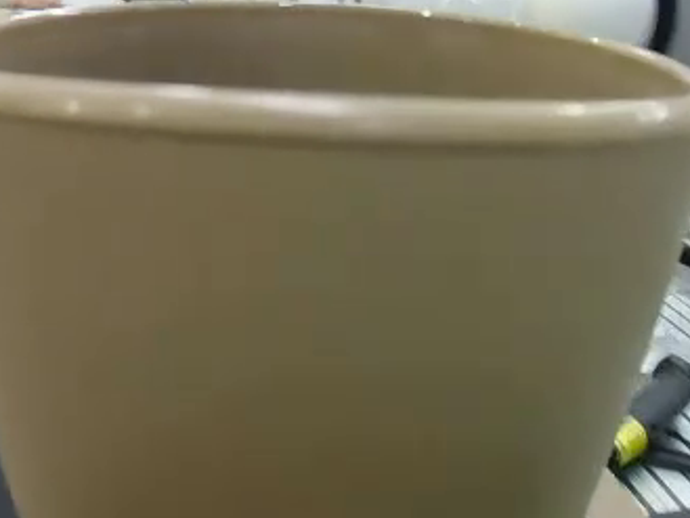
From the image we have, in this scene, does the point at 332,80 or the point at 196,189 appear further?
the point at 332,80

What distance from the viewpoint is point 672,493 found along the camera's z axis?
54.1cm

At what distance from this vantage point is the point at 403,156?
0.179 feet

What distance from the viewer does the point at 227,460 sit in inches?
2.51

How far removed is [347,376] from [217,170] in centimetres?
1.9

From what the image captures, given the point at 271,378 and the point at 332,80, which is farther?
the point at 332,80

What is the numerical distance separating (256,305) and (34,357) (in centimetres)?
2.2

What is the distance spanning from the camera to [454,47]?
11.6 cm

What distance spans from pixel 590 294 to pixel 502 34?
60mm

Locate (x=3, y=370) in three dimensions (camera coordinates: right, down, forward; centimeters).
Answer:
(-3.3, 1.1, 6.8)

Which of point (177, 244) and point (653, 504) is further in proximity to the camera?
point (653, 504)

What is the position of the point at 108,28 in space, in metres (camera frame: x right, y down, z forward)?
(-0.034, -0.034, 0.104)

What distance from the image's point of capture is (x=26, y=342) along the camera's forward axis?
2.50 inches

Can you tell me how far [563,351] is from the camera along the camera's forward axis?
65mm

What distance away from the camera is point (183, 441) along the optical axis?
6.3cm

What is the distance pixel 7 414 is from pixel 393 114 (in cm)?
4.9

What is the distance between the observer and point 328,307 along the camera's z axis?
5.8cm

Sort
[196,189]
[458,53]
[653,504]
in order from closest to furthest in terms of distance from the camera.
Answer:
[196,189] < [458,53] < [653,504]

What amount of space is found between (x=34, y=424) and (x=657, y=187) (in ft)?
0.20

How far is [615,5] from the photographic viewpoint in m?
0.53

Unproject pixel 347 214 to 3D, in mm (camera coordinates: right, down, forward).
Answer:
(0, -3, 56)

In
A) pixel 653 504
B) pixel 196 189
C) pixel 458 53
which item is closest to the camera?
pixel 196 189

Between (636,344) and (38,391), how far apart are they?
5.8 centimetres
